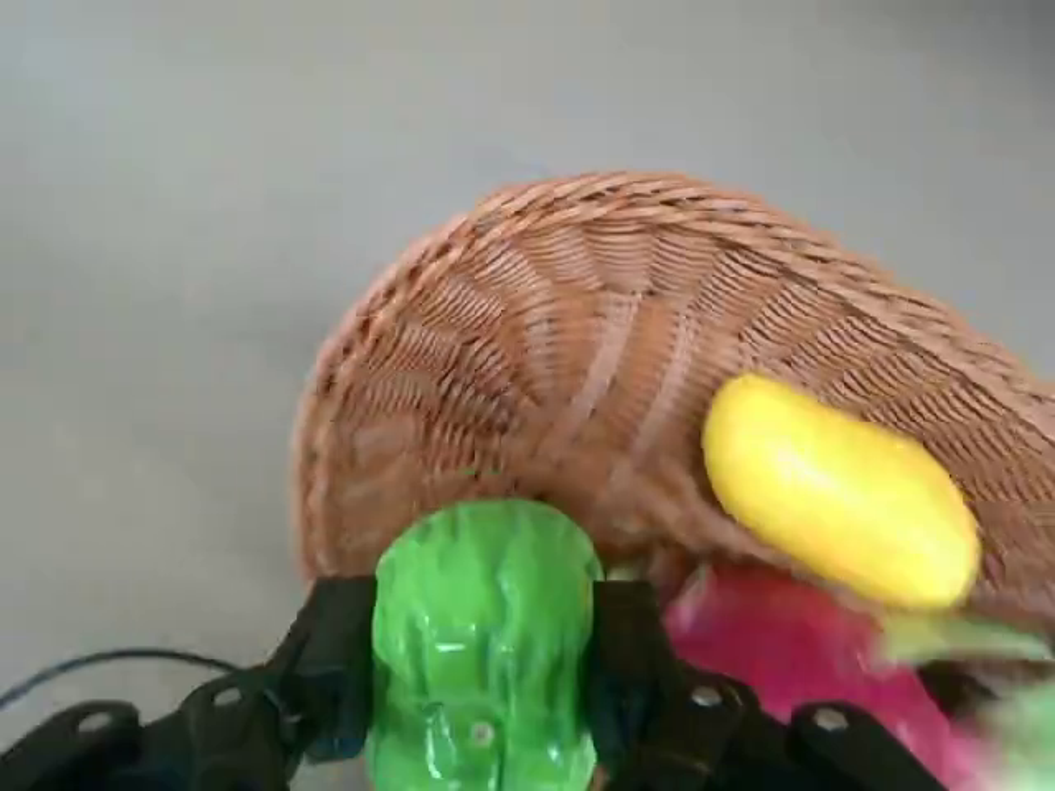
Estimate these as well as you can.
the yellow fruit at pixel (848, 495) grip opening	6.0 cm
